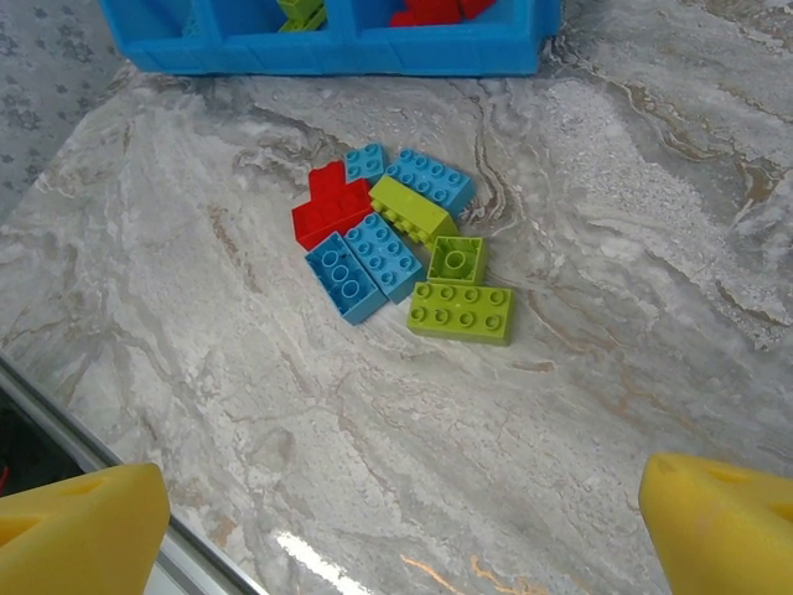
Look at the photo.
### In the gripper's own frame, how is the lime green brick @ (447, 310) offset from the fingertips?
Right 3.1 cm, then down 6.5 cm, then forward 20.3 cm

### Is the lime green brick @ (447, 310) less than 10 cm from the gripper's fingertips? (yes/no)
No

